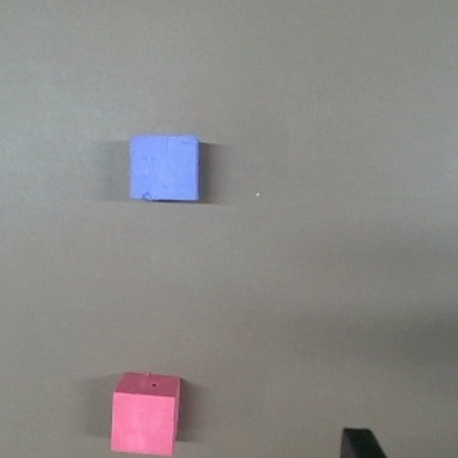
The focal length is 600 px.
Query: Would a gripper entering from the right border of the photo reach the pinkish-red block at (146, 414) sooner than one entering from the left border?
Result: no
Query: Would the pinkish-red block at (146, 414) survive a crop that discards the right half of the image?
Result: yes
